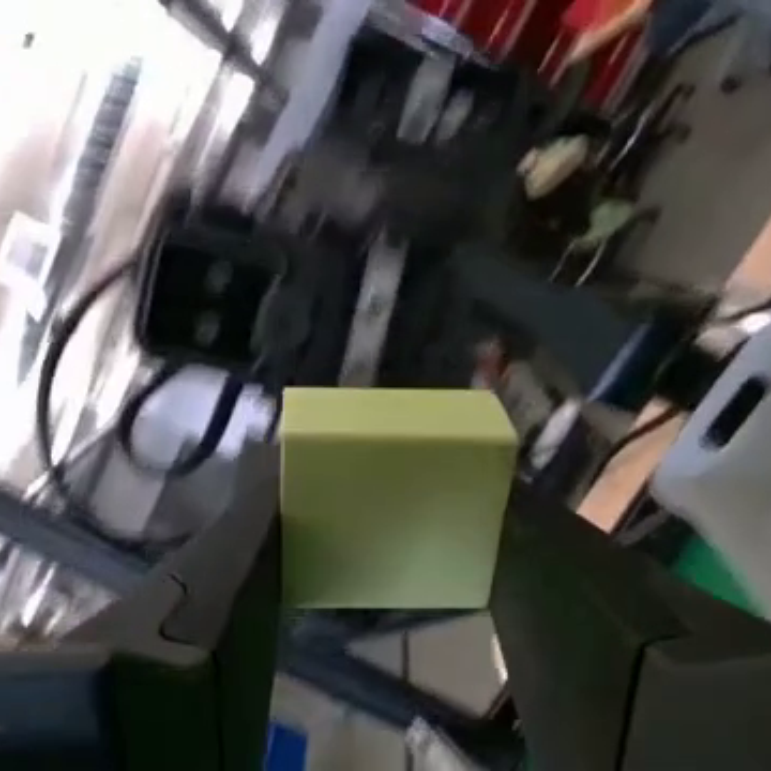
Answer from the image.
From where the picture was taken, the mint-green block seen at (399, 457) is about 9cm away.
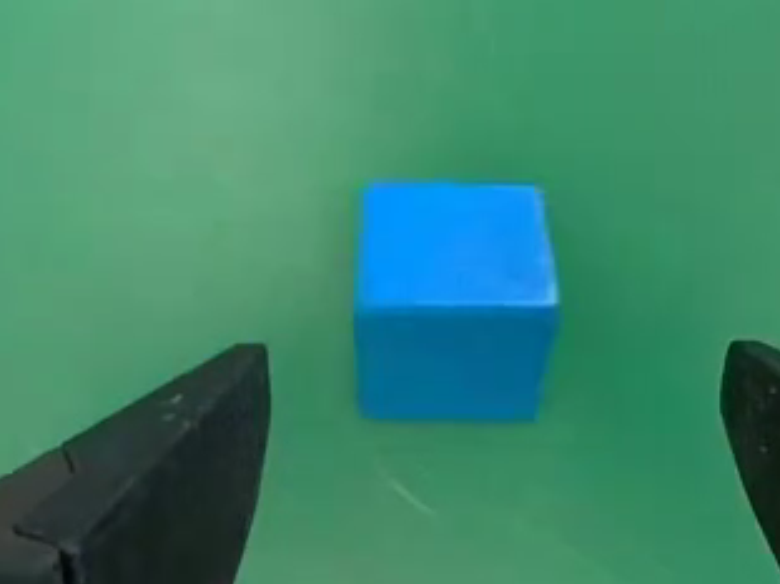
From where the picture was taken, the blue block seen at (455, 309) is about 12cm away.
